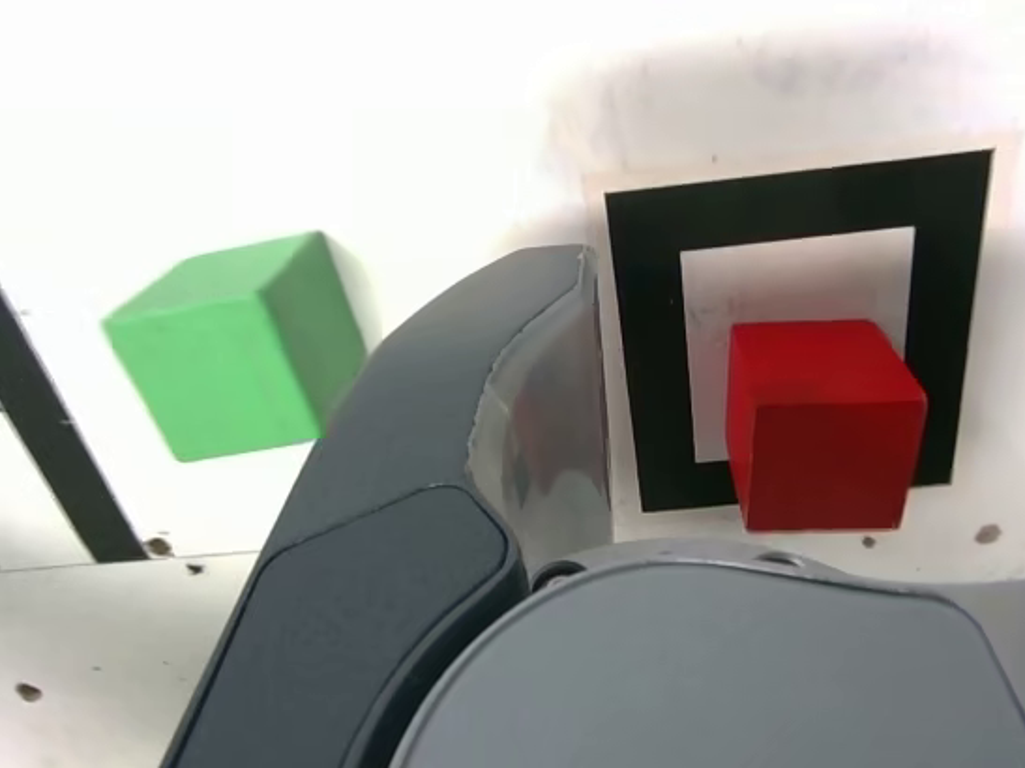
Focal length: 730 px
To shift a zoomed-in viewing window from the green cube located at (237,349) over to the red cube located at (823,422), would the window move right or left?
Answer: right
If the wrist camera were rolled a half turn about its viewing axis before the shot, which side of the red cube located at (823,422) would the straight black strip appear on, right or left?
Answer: right
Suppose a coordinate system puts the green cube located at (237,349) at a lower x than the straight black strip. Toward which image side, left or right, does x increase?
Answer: left
